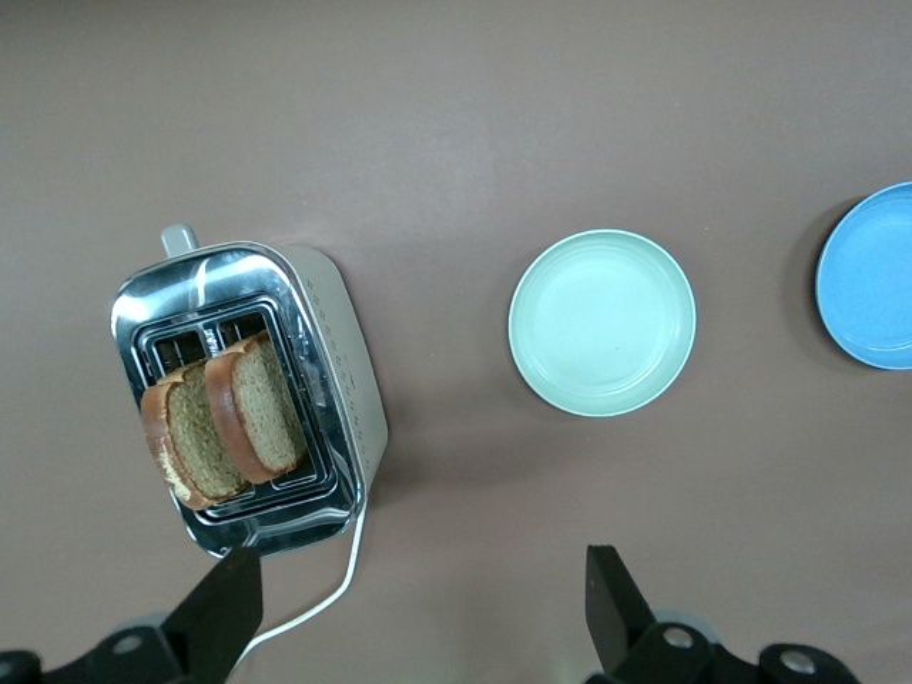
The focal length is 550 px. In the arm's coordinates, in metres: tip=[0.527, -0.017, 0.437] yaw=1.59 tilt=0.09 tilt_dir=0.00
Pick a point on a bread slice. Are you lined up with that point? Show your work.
Bread slice: pixel (251, 405)
Where the gripper would land: (451, 331)
Gap right in the picture ~ -0.142 m
Gap up in the picture ~ -0.020 m
Picture right, in the arm's axes = (cos(yaw), sin(yaw)) = (cos(1.59), sin(1.59)) = (-0.019, 1.000)
Picture up, in the arm's axes = (-sin(yaw), cos(yaw)) = (-1.000, -0.019)
Move = gap right * picture right + gap up * picture up = -0.142 * (-0.019, 1.000) + (-0.020) * (-1.000, -0.019) = (0.023, -0.142) m
Goal = tip + move = (0.527, -0.017) + (0.023, -0.142) = (0.550, -0.159) m
Length of the move = sqrt(0.023**2 + (-0.142)**2) = 0.144 m
Lined up (within 0.02 m)? 0.144 >= 0.02, so no
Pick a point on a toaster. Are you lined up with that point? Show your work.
Toaster: pixel (210, 298)
Where the gripper would land: (451, 331)
Gap right in the picture ~ -0.176 m
Gap up in the picture ~ 0.056 m
Picture right, in the arm's axes = (cos(yaw), sin(yaw)) = (cos(1.59), sin(1.59)) = (-0.019, 1.000)
Picture up, in the arm's axes = (-sin(yaw), cos(yaw)) = (-1.000, -0.019)
Move = gap right * picture right + gap up * picture up = -0.176 * (-0.019, 1.000) + 0.056 * (-1.000, -0.019) = (-0.053, -0.177) m
Goal = tip + move = (0.527, -0.017) + (-0.053, -0.177) = (0.474, -0.194) m
Length of the move = sqrt((-0.053)**2 + (-0.177)**2) = 0.185 m
Lined up (within 0.02 m)? 0.185 >= 0.02, so no
